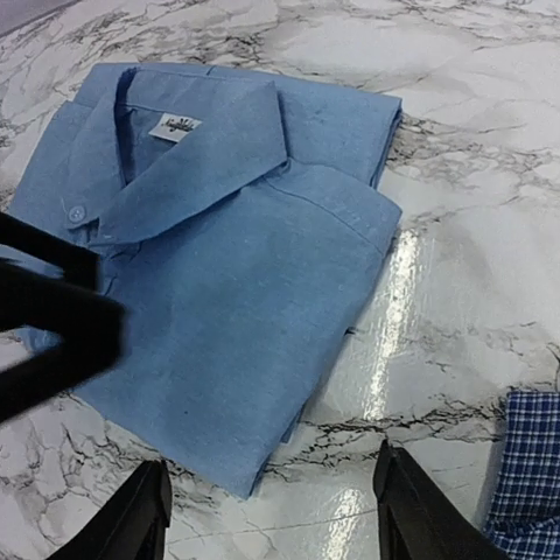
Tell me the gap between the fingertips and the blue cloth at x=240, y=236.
The blue cloth at x=240, y=236 sits 12.6 centimetres from the gripper's fingertips.
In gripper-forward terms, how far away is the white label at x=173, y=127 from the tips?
In the pointing direction, the distance still to close between the jaws and the white label at x=173, y=127 is 18.7 centimetres.
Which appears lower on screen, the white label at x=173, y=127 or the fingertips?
The fingertips are lower in the picture.
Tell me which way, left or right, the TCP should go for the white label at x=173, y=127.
To bring the tool in line with the white label at x=173, y=127, nudge it left.
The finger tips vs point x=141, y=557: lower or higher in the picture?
The finger tips are higher in the picture.
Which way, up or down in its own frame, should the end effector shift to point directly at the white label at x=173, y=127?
In the gripper's own frame, the vertical direction toward the white label at x=173, y=127 is up.
